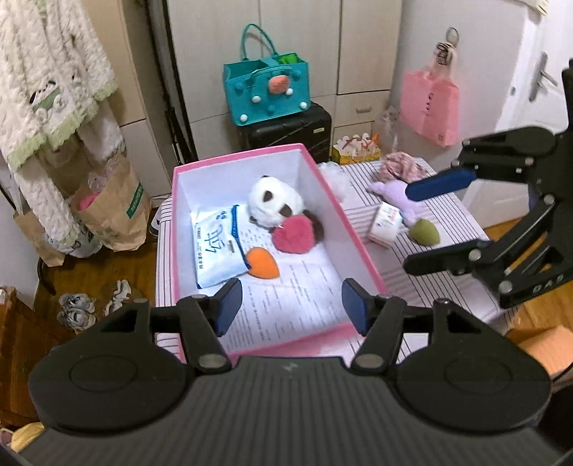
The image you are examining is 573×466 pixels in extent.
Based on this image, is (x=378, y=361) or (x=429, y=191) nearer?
(x=378, y=361)

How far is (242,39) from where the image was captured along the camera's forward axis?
2.614 ft

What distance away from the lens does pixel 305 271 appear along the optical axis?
1.220ft

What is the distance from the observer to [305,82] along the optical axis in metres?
0.846

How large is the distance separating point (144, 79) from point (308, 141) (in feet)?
2.459

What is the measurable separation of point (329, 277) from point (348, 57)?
1051 mm

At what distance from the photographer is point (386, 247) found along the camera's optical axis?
40.2cm

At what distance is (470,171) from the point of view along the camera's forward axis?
160 mm

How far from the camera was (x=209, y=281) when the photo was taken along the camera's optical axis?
347mm

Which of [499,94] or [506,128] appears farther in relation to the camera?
[506,128]

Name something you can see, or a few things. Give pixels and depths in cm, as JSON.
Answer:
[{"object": "panda", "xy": [274, 203], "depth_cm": 38.1}, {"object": "pink box", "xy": [324, 186], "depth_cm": 34.8}, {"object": "striped tabletop", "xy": [412, 289], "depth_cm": 35.2}, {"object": "green sponge", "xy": [424, 231], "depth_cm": 38.4}]

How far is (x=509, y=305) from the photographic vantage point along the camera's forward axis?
9.4 centimetres

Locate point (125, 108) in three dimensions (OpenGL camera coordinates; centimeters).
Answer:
(-68.4, 47.8, -90.1)

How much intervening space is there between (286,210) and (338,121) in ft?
3.360

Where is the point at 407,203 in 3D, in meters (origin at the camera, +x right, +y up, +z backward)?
(0.206, 0.031, -0.431)

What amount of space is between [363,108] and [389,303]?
1348 millimetres

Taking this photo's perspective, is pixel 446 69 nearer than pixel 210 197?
No

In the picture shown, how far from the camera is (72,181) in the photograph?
92.6 centimetres
